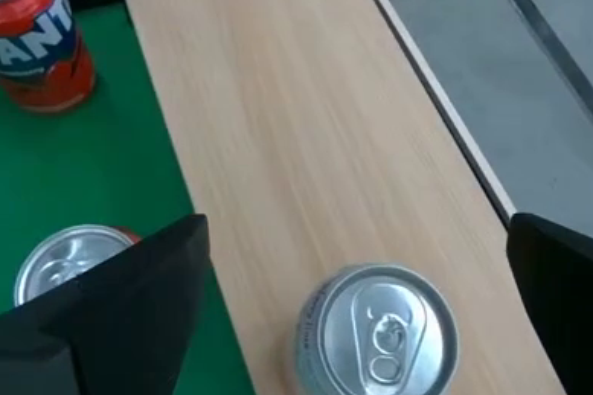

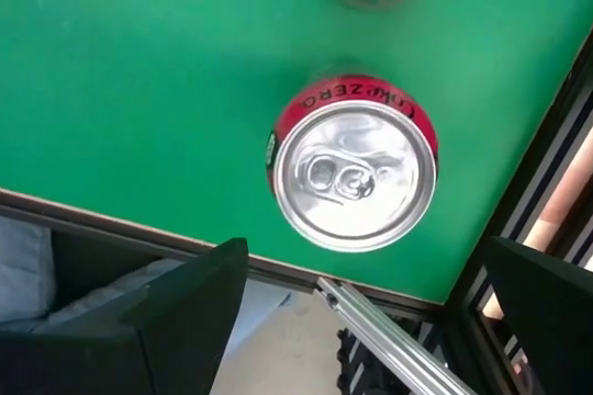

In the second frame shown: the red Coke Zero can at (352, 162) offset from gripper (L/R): 0.6 cm to the left
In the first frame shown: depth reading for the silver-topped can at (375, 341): 18.2 cm
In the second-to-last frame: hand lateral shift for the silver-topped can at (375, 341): 0.8 cm to the right
